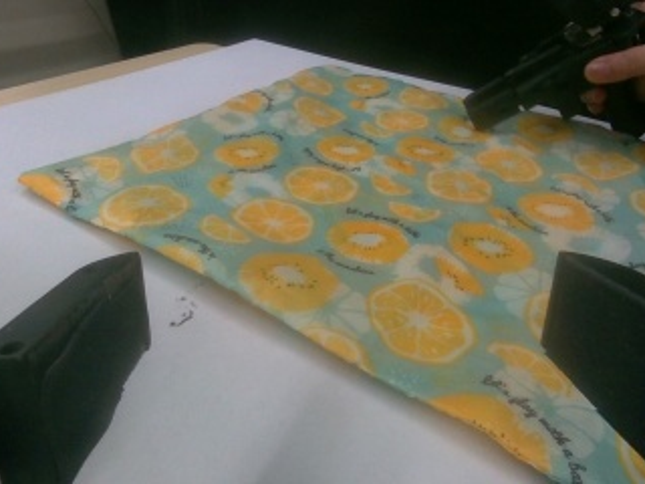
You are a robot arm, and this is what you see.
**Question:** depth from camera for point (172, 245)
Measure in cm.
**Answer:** Approximately 22.9 centimetres

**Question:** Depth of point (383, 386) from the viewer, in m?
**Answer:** Approximately 0.186 metres

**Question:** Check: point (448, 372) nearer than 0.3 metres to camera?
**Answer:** Yes

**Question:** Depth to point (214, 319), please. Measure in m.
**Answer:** Approximately 0.204 metres

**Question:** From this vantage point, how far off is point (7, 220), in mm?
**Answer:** Approximately 246 millimetres

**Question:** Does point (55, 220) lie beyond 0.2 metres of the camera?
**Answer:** Yes

